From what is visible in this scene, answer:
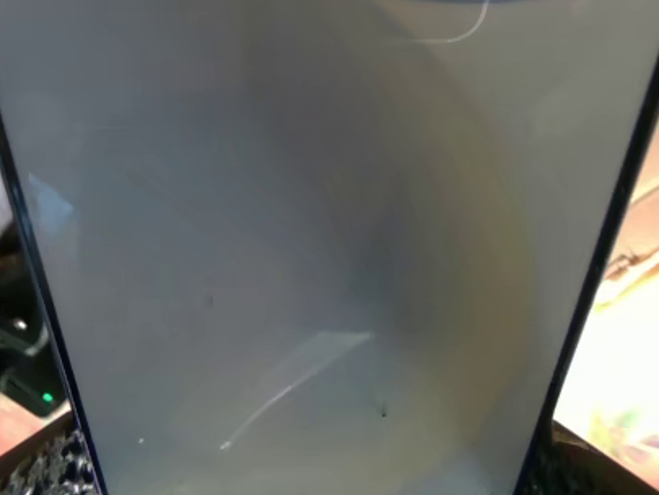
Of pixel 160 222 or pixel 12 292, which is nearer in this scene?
pixel 160 222

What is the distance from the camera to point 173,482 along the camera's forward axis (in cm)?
8.3

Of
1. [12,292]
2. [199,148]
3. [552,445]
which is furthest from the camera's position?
[12,292]

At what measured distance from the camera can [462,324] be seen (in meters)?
0.072

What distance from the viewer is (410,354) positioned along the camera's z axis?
0.243 feet

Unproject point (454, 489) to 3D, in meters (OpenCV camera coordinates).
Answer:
(0.020, 0.039, 0.085)

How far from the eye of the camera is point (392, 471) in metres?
0.083

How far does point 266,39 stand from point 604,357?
1142 millimetres

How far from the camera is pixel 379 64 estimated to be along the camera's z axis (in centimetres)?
5.7

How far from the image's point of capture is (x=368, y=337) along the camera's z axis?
0.073 metres

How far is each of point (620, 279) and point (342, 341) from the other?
1.024 meters

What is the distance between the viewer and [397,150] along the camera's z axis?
0.062 m

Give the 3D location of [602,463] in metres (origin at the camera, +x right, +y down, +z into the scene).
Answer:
(0.038, 0.030, 0.074)

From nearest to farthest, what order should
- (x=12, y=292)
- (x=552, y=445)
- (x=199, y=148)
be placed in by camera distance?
(x=199, y=148)
(x=552, y=445)
(x=12, y=292)

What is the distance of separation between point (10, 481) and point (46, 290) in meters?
0.025

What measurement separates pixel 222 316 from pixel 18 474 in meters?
0.034

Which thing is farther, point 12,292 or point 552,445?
point 12,292

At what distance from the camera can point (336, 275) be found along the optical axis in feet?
0.226

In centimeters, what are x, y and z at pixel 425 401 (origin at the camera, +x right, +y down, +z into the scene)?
(1.4, 2.2, 7.7)

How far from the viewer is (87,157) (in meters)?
0.061

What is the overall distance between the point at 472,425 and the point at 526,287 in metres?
0.024
